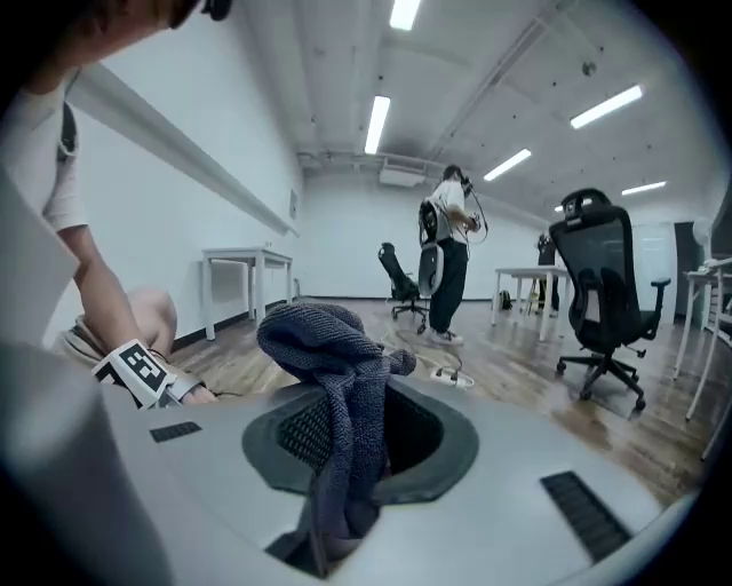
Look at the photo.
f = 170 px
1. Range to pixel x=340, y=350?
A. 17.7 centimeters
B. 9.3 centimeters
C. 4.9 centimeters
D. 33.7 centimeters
B
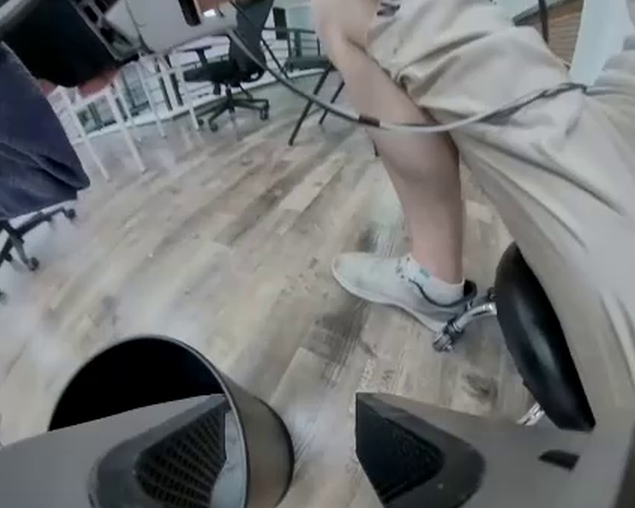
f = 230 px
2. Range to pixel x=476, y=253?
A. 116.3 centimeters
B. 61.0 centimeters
B
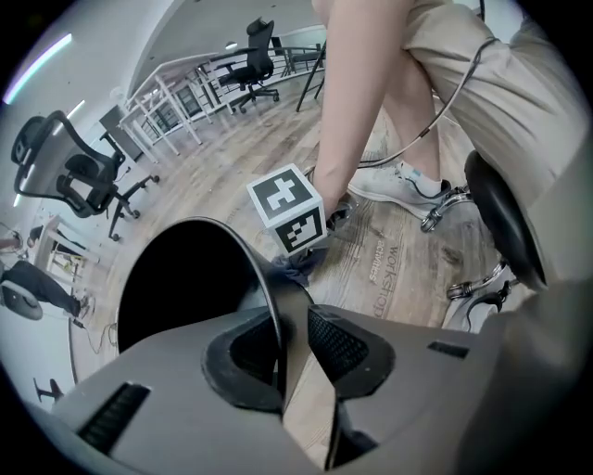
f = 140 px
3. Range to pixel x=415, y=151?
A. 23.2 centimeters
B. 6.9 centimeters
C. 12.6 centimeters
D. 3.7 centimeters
A
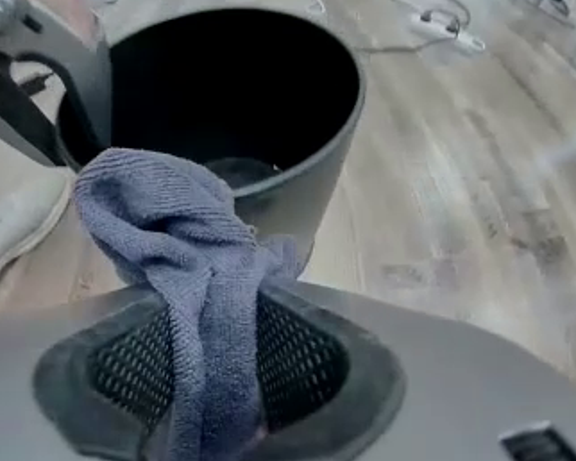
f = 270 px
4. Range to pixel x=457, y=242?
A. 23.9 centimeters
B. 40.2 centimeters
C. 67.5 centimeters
B
